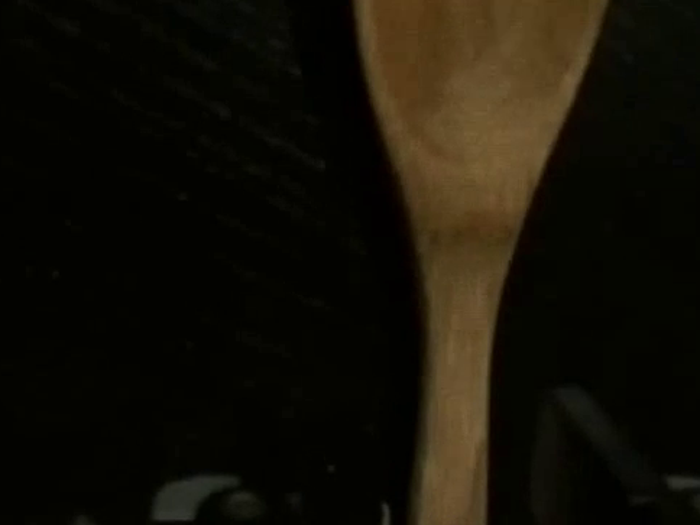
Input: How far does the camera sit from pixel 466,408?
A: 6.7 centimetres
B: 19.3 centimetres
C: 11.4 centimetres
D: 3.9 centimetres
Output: B
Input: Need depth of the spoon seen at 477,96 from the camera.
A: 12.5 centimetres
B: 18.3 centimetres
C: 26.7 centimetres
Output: B
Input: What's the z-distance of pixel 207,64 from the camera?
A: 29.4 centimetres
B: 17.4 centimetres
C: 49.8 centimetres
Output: B
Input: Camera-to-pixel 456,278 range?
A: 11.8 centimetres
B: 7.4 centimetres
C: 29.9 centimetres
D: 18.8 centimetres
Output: D
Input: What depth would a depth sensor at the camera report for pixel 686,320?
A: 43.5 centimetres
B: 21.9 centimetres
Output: B
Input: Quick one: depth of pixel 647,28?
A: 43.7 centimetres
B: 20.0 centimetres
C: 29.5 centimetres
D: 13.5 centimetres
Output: B
